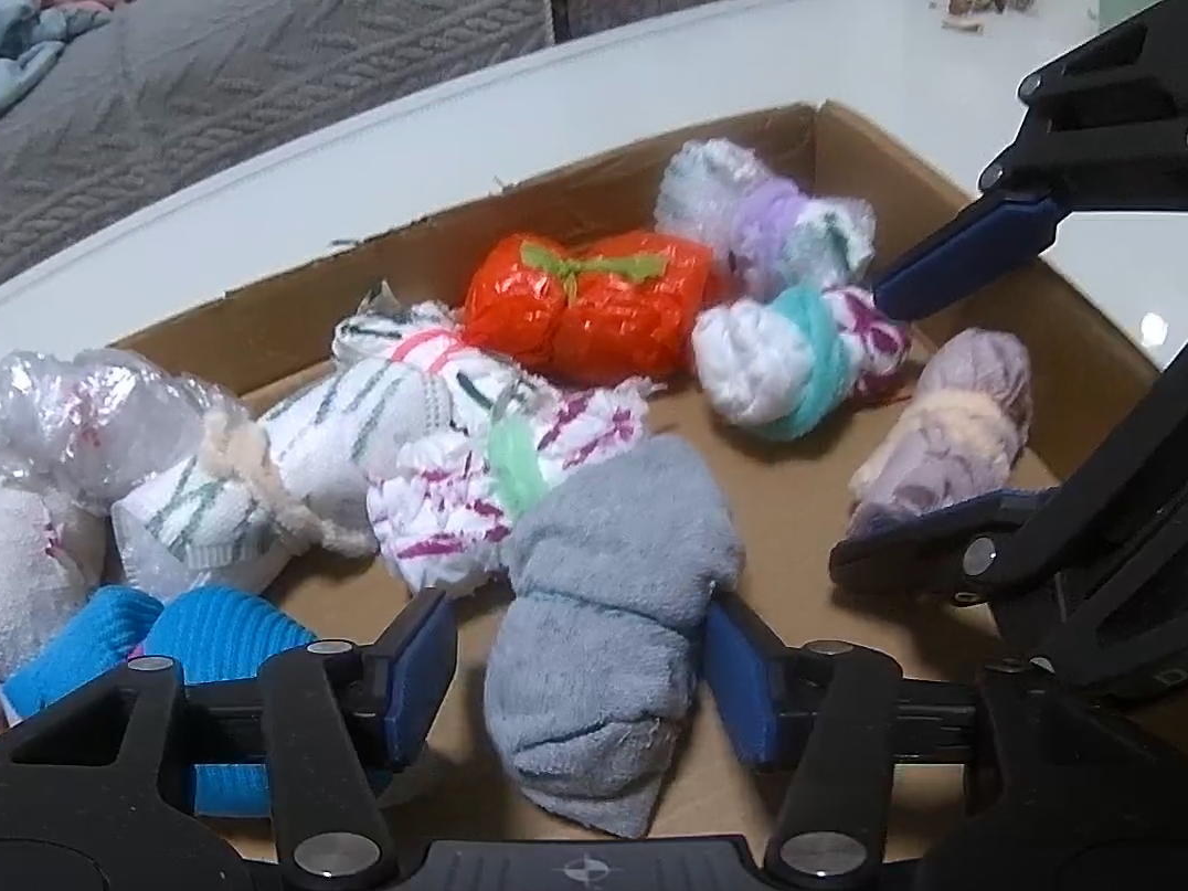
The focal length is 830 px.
I'm curious how wide the grey roll seen at (611,624) is. Reply in plain English.
Answer:
About 3.7 centimeters, judging by the image.
What is the maximum extent of the grey roll seen at (611,624)? Reply in plain English.
Answer:
Somewhere around 8.0 centimeters.
At what distance from the camera does the grey roll seen at (611,624) appear? Reply in plain English.
Answer:
Around 14.7 centimeters.
Find the distance between the white counter seen at (257,193) and the camera. Reply in plain English.
Answer:
I'd say 34.3 centimeters.
